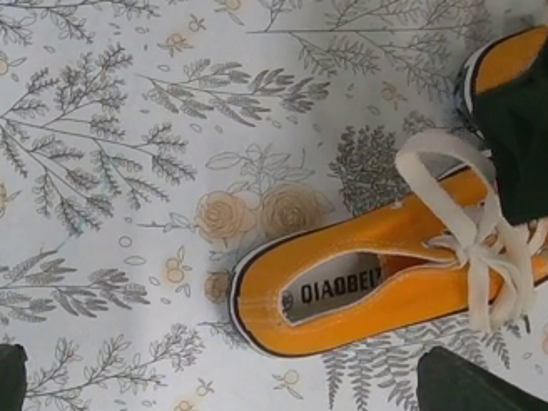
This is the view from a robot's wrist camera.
1. how much left or right till im lined up with the orange sneaker at (436, 254)
10.4 cm to the right
2. What's the forward offset of the orange sneaker at (436, 254) from the fingertips along the tool axis?
~13.3 cm
